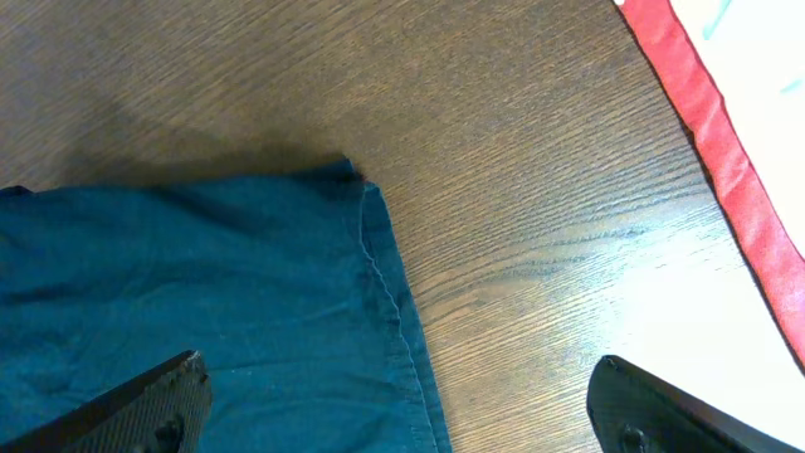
Relative to the end effector, the navy garment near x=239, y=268 falls on the left.
The remaining forward travel before the fingers are even with the navy garment is fifteen centimetres.
